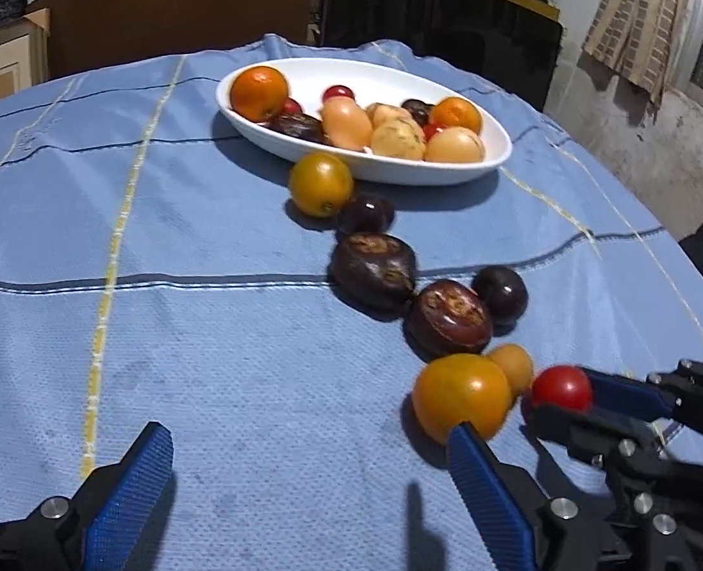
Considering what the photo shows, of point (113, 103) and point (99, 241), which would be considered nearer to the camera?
point (99, 241)

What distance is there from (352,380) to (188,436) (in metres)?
0.07

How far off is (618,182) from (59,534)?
545 mm

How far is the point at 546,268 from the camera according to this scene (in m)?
0.25

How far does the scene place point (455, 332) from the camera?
0.17 meters

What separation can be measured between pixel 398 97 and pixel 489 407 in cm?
36.9

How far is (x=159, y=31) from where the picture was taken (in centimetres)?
91.8

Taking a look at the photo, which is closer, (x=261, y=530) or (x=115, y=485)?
(x=115, y=485)

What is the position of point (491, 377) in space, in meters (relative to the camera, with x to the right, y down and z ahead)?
(0.052, 0.033, 0.136)

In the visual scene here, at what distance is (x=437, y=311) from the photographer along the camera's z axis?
0.18m

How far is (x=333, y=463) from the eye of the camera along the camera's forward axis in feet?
0.45

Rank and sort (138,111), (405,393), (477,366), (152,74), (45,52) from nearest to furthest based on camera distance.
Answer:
1. (477,366)
2. (405,393)
3. (138,111)
4. (152,74)
5. (45,52)

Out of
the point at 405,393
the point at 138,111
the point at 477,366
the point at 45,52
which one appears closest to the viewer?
the point at 477,366

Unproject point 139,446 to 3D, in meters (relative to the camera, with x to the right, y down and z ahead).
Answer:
(-0.056, 0.043, 0.088)

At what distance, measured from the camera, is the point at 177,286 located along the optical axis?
0.594 ft

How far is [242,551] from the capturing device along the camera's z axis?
0.11 m

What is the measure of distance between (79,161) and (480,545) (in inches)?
14.23

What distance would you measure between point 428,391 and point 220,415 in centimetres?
8.1

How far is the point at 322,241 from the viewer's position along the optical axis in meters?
0.22

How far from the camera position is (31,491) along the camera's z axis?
0.10m

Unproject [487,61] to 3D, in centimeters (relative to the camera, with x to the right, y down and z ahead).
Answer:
(53.1, -85.3, 126.2)

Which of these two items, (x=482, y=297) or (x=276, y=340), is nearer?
(x=276, y=340)

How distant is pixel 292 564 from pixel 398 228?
19.6 centimetres
